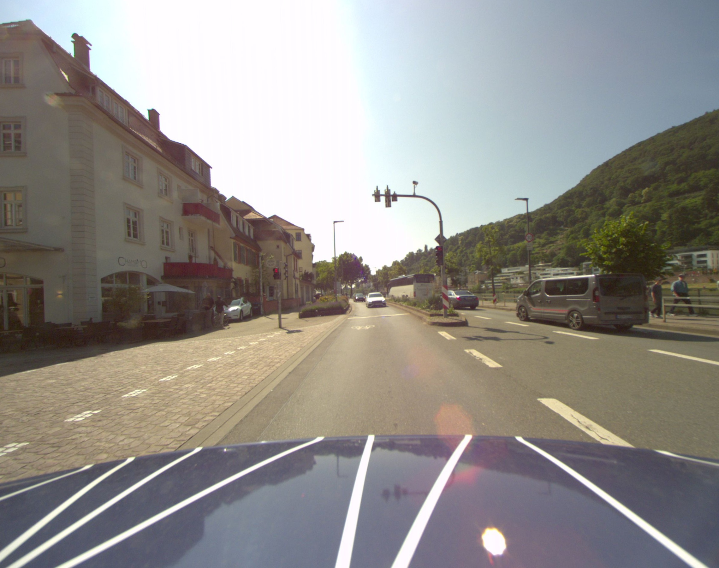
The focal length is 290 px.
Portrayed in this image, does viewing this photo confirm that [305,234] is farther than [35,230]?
Yes

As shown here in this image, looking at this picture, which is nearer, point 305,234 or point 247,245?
point 247,245

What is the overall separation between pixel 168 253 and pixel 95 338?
9.58 meters

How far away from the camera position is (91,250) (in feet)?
45.5

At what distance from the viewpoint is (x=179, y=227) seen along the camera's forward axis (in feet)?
67.8

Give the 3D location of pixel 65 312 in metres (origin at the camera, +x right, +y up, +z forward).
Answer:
(-13.16, -1.30, 13.46)

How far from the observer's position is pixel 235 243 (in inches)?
1027

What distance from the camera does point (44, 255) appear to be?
13544 mm

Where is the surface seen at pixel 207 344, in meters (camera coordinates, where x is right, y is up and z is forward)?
(-5.46, -2.20, 10.55)

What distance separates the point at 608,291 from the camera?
8527mm

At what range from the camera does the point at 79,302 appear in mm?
13411

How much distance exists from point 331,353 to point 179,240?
59.8 ft

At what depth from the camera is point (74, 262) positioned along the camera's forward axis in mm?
13463

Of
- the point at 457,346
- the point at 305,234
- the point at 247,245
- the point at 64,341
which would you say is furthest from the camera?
the point at 305,234

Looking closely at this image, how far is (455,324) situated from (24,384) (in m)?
11.8

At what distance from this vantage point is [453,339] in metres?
8.84

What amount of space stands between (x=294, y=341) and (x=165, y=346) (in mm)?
4925

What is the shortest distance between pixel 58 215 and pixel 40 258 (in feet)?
6.71

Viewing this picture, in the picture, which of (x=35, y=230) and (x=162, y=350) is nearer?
(x=162, y=350)

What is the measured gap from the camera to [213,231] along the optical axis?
25409 millimetres

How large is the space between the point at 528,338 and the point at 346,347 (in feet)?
18.9

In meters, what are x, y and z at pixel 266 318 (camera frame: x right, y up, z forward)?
(-7.06, -2.65, 22.25)

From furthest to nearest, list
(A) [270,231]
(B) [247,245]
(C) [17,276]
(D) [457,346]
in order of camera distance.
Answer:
(A) [270,231], (B) [247,245], (C) [17,276], (D) [457,346]
